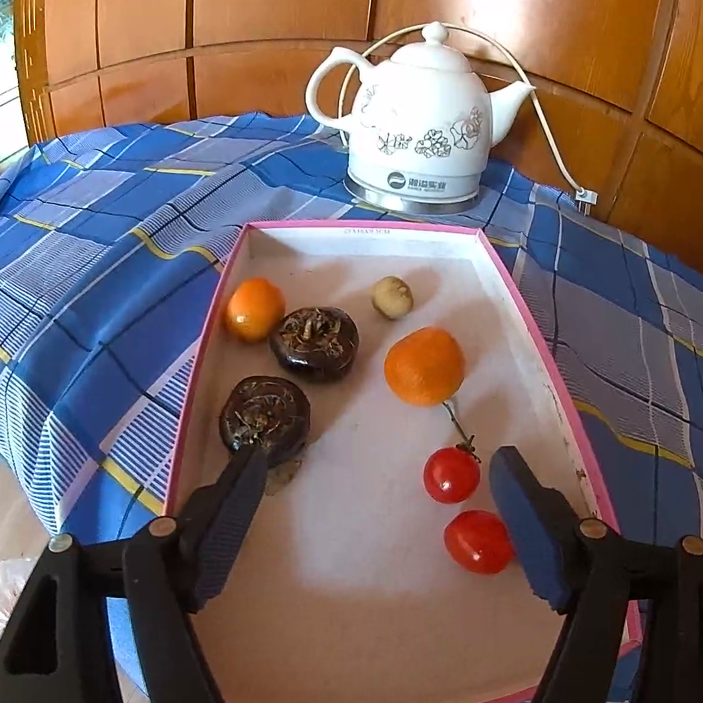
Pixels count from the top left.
The real-world width of the orange at column 426, row 365 is close to 4.0 cm.
Given the orange at column 426, row 365 and the tray, the farther one from the lens is the orange.
In this image, the depth of the white floral kettle is roughly 29.5 cm.
